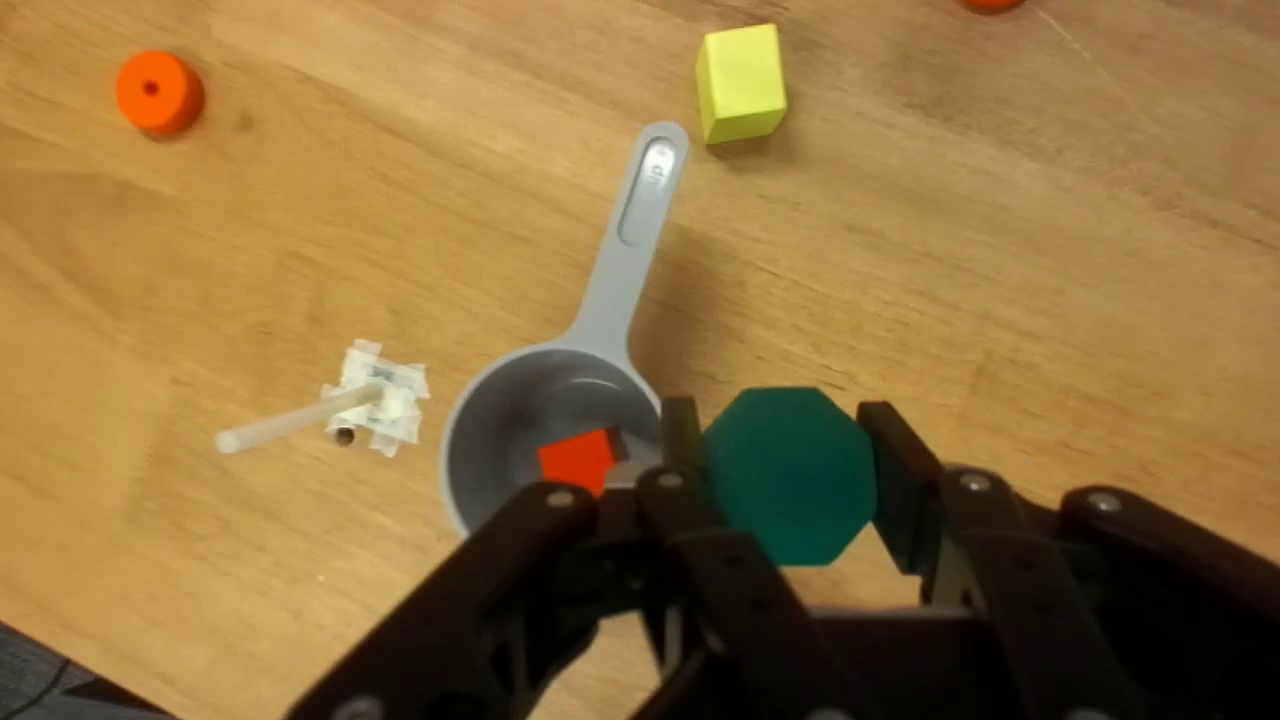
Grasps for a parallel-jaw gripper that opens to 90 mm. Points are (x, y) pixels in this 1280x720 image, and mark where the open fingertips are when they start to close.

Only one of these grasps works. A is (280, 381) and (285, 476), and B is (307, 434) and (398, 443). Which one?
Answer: A

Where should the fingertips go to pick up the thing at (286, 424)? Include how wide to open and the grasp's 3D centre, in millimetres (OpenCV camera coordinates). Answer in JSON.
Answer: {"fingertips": [[230, 410], [346, 431]], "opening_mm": 45, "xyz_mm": [-126, 20, 261]}

